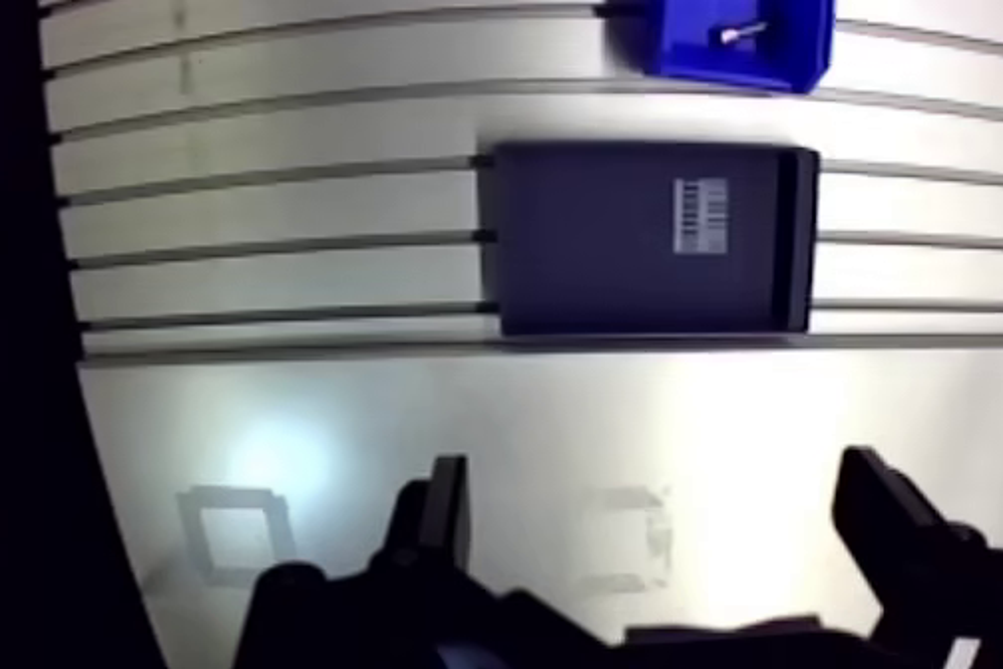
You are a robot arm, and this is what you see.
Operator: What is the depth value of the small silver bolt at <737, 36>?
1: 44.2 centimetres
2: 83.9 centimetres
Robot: 1
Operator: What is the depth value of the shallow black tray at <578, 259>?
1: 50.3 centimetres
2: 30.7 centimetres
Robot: 1
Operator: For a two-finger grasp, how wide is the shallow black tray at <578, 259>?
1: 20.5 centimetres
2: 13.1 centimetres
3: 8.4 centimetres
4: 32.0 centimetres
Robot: 2
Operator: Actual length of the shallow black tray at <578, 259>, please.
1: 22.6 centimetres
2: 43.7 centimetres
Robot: 1
